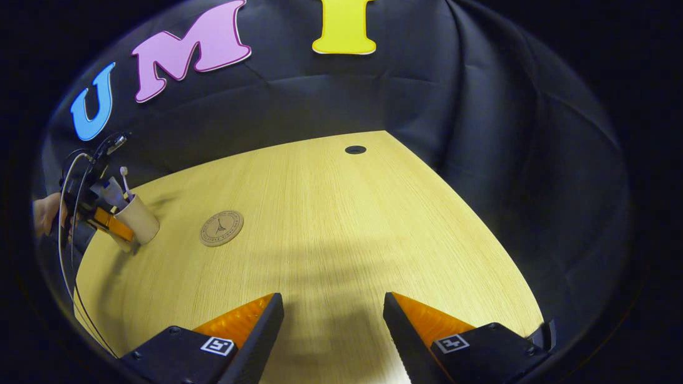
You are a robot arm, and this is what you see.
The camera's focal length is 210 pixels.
Of the coaster seen at column 221, row 228 and the spot at column 388, row 242, the one nearer the lens is the spot at column 388, row 242.
Of the spot at column 448, row 188 and the yellow wooden desk seen at column 317, row 230, the one nearer the lens is the yellow wooden desk seen at column 317, row 230.
Of the spot at column 245, row 116 and the spot at column 363, row 127, the one nearer the lens is the spot at column 245, row 116.
